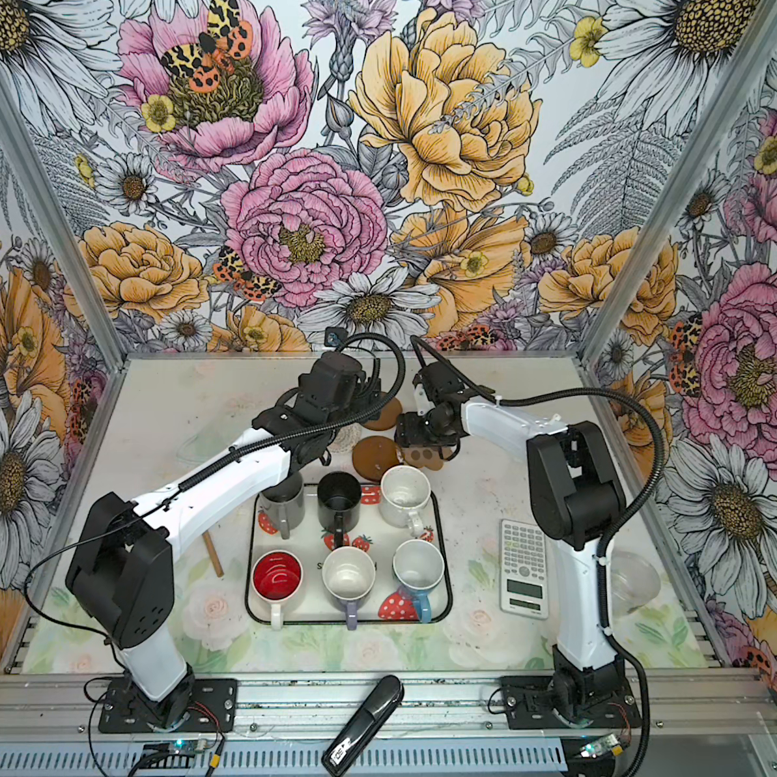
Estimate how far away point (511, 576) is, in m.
0.87
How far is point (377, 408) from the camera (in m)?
0.61
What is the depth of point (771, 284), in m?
0.77
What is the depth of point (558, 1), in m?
0.75
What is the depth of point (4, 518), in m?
0.85
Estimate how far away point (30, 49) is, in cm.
78.9
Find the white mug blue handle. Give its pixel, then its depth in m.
(417, 564), 0.872 m
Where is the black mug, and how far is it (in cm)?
(339, 493), 93.1 cm
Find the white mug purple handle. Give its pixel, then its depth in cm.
(348, 573), 87.8 cm
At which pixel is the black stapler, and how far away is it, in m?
(389, 693), 0.707 m
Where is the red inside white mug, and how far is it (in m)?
(277, 576), 0.860 m
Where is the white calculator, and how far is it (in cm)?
(524, 578), 87.3 cm
